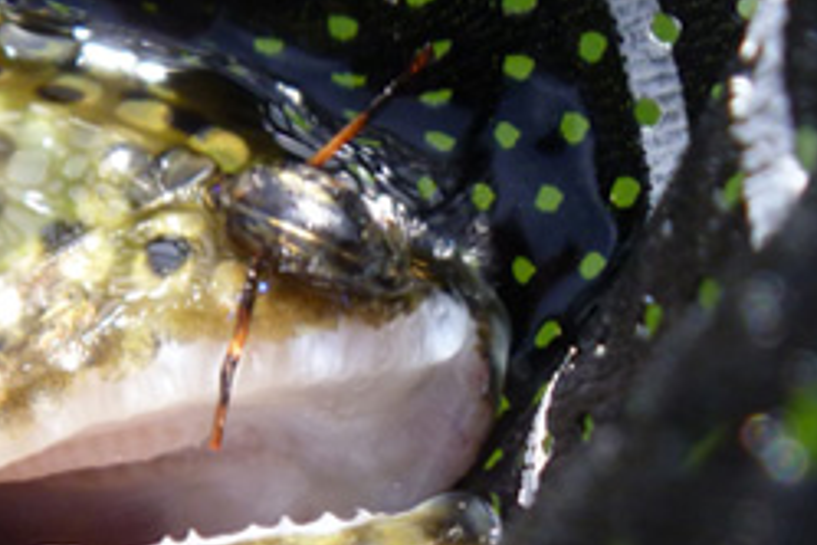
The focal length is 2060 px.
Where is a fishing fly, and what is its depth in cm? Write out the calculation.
Pixel: (310, 234)
Edge pixels: (211, 448), (428, 44)
Size in the image = √((428 − 211)² + (448 − 44)²) = 459 px
Real size ≈ 2.8 cm
Depth = focal length × real size / size in the image = 2060 × 2.8 / 459 = 12.6 cm
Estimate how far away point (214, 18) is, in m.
0.154
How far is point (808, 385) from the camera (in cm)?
7.3
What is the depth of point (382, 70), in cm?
14.9
